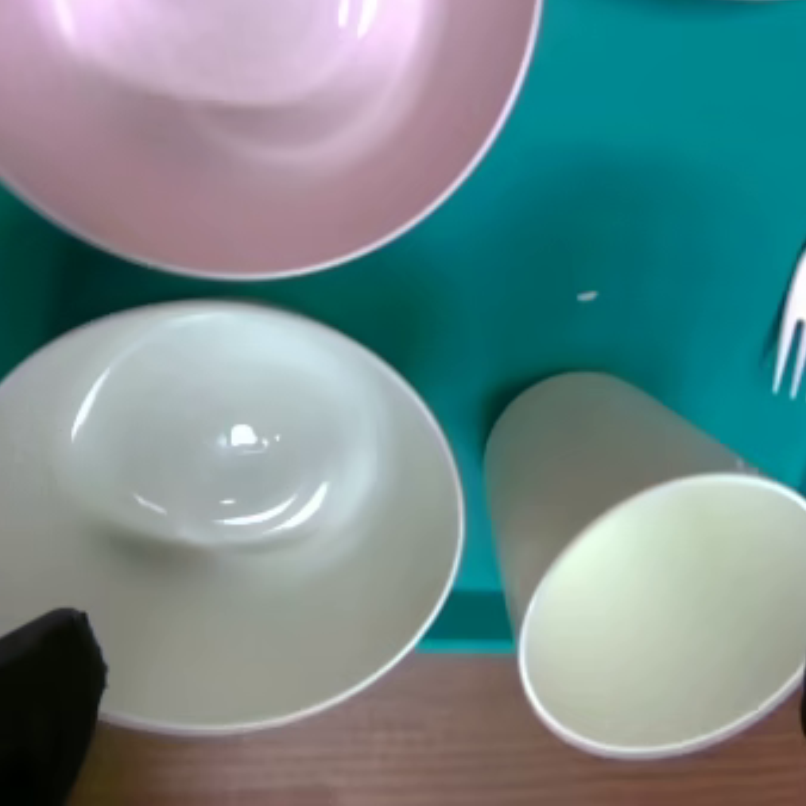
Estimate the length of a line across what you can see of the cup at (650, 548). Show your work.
Real size ≈ 7.2 cm
Edges: (541, 716), (718, 444)
Apparent size = √((718 - 541)² + (716 - 444)²) = 325 px
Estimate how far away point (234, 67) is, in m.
0.187
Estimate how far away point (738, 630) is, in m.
0.197
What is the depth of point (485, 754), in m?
0.299
